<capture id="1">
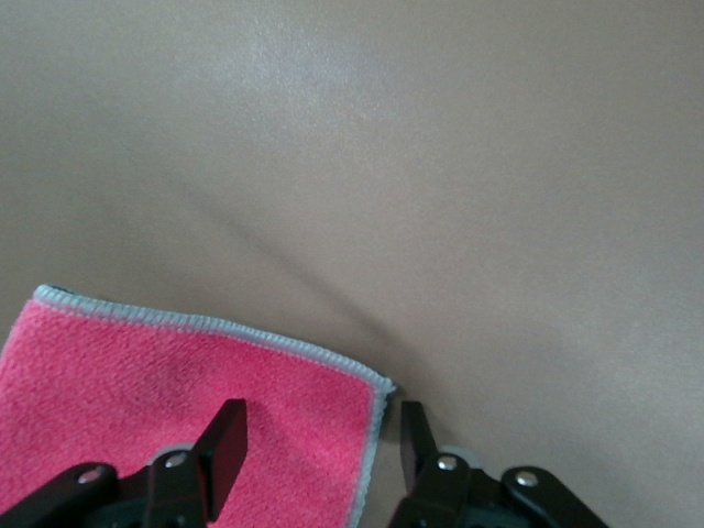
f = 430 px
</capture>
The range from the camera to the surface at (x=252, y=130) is 15.9 cm.
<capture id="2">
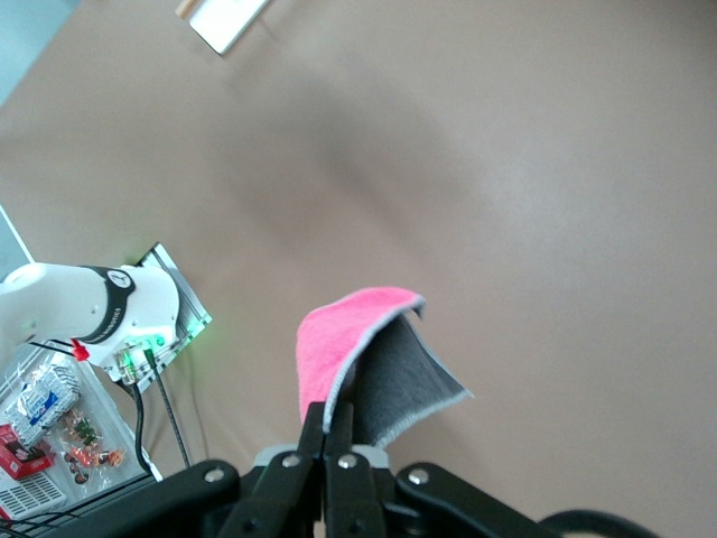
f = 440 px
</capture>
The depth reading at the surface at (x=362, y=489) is 10.5 cm.
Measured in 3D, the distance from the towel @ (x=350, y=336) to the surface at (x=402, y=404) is 3.7 cm.
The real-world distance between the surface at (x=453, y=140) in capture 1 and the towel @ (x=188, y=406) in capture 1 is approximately 13.5 cm.
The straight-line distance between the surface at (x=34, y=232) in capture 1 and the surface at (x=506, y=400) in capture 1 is 19.4 cm.
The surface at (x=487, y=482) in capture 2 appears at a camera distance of 60.9 cm.
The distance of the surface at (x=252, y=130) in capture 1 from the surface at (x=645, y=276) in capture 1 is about 15.2 cm.
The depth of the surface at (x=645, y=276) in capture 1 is 15.0 cm.
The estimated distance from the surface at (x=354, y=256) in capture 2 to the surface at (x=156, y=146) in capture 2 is 48.1 cm.
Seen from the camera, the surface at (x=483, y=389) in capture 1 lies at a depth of 15.7 cm.
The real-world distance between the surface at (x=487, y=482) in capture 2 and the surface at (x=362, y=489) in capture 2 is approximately 58.9 cm.
